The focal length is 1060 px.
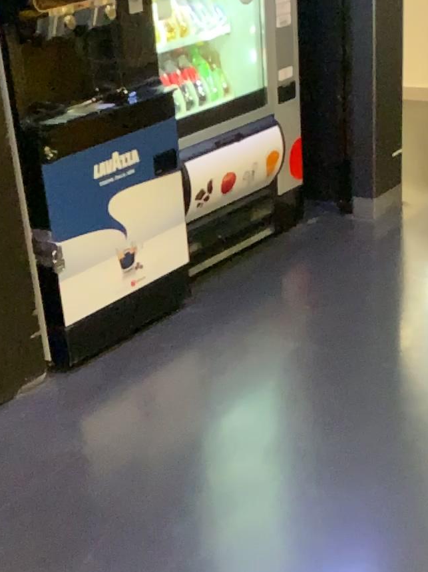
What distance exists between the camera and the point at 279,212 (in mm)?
4345

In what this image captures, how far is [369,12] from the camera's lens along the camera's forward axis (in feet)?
13.9

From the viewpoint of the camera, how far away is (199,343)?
136 inches

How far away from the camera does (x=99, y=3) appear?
10.2 feet

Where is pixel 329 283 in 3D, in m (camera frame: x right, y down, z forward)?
(0.42, -0.01, 3.85)

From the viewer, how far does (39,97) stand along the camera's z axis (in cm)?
315

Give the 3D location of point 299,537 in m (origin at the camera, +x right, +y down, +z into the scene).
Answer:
(0.20, 0.58, 2.42)

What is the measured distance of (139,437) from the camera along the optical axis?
289 centimetres

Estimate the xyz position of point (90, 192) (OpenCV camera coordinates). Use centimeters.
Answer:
(-39, -29, 331)

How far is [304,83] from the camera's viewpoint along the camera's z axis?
14.2ft

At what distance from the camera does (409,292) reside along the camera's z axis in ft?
12.2

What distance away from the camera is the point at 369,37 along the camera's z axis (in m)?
4.27
